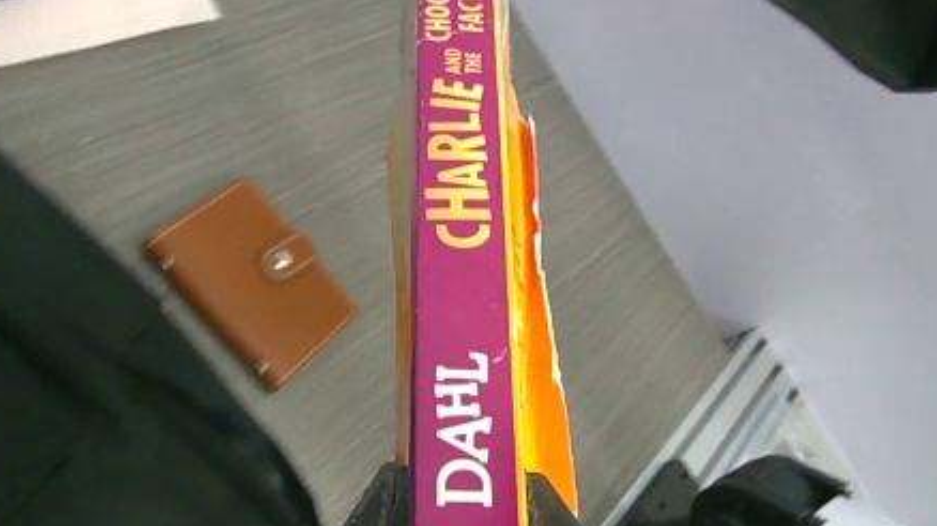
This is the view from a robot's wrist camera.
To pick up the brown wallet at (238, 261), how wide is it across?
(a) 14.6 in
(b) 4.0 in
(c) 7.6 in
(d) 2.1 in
b
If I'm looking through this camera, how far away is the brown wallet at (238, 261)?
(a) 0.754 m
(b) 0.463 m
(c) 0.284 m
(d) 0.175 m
b
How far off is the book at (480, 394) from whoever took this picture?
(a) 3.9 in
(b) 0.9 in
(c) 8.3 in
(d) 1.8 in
a
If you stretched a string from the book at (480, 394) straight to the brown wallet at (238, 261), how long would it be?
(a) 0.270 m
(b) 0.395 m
b
